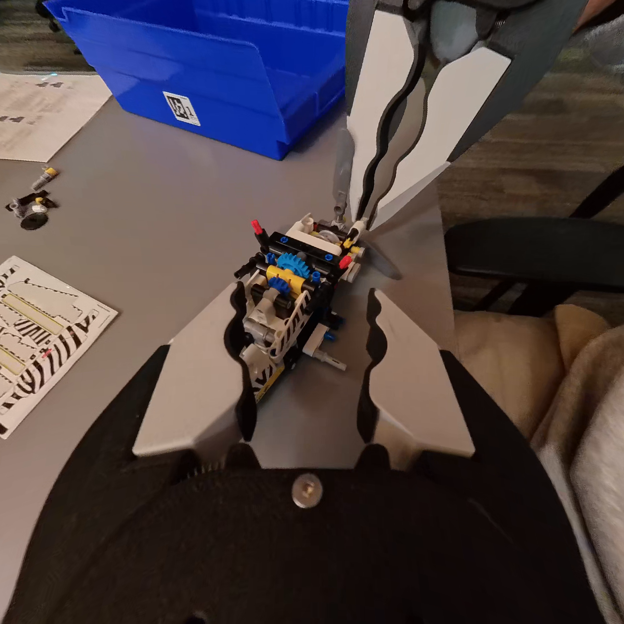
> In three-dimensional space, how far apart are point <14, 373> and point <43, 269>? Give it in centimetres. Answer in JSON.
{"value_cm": 10.0}
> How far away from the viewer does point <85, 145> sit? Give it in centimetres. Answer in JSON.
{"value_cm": 33.3}
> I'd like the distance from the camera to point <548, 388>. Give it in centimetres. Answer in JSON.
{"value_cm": 24.7}
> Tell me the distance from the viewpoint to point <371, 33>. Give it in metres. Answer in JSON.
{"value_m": 0.123}
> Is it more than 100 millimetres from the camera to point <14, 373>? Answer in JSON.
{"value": true}
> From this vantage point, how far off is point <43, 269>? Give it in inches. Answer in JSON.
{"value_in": 9.5}
